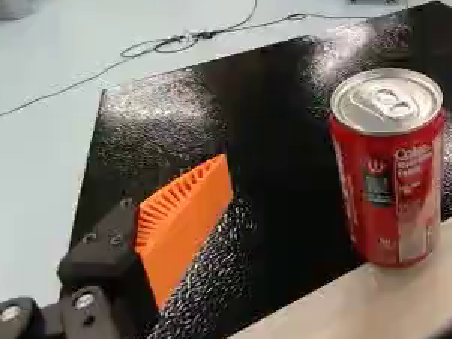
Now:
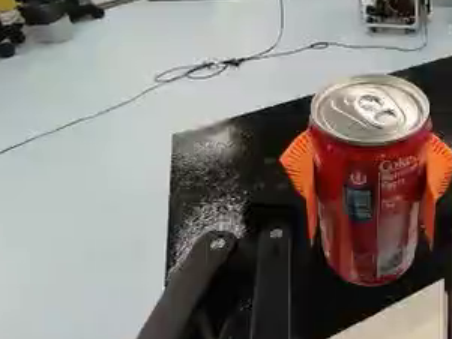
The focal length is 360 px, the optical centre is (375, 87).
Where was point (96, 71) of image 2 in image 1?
[58, 47]
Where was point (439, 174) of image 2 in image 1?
moved
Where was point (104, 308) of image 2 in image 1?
hidden
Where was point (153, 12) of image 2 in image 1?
out of view
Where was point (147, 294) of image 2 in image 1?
hidden
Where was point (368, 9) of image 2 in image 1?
out of view
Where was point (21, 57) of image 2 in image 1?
out of view
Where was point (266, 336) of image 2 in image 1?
on the gripper
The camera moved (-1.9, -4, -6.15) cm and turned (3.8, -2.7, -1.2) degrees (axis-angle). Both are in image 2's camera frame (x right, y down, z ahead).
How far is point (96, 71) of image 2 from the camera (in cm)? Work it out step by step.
Same point in image 1: (58, 47)
Lens distortion: too large to triangulate
Depth by eye: about 264.9 cm
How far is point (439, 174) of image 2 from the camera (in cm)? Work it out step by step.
Same point in image 1: it moved, so can't triangulate
Depth by eye: about 16.0 cm
